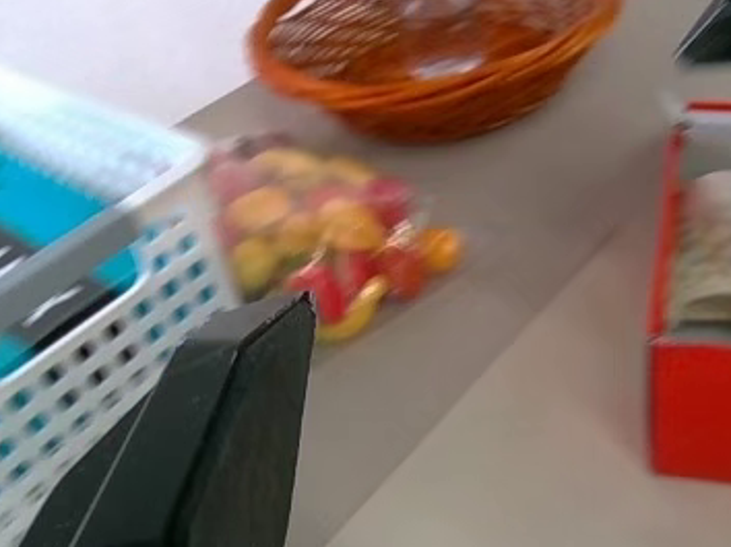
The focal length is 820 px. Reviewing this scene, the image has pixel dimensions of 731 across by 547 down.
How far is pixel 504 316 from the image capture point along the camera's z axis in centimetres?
38.3

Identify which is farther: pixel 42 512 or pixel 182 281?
pixel 182 281

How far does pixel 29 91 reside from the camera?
15.14 inches

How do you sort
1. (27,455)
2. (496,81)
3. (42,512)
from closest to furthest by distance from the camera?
1. (42,512)
2. (27,455)
3. (496,81)

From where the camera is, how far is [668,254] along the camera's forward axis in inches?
11.90

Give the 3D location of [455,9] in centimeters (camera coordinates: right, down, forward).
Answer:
(6.0, -17.4, 53.1)

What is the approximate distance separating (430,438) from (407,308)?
83 millimetres

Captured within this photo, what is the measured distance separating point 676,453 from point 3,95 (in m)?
0.34

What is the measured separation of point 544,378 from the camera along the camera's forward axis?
34.8 centimetres

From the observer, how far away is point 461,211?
454 mm

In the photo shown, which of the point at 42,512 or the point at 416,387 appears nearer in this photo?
the point at 42,512

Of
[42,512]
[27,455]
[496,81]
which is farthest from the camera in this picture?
[496,81]

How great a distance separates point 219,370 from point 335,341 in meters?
0.32

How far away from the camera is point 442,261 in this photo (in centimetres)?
40.7

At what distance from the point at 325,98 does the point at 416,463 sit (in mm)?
236

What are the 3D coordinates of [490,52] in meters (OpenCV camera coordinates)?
(0.089, -0.156, 0.567)

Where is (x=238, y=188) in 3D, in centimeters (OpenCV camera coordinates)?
(-6.3, -4.3, 42.5)

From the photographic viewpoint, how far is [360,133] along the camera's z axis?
21.28 inches

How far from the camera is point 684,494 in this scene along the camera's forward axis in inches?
11.31

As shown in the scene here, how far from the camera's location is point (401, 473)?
331 millimetres

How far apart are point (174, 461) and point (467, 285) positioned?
0.35 m

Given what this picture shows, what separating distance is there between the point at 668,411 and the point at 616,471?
0.04 metres

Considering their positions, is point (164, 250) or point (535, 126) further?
point (535, 126)
